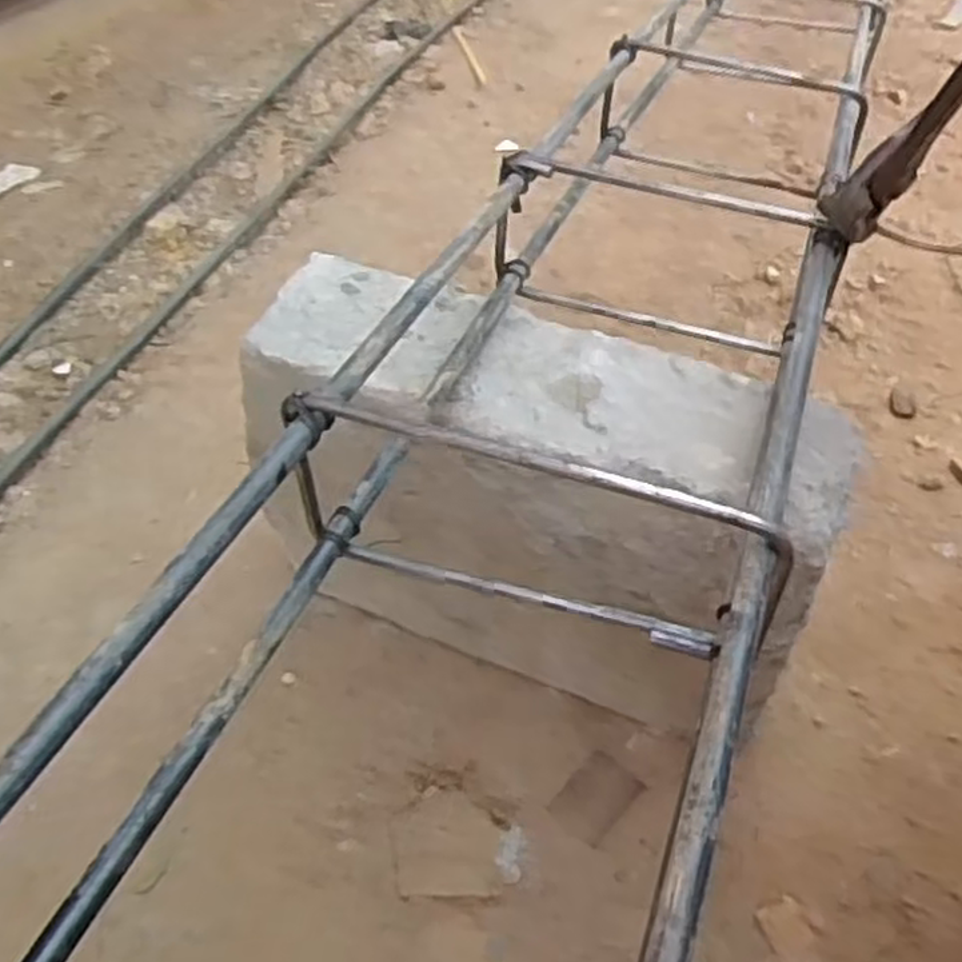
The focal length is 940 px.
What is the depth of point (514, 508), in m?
0.402
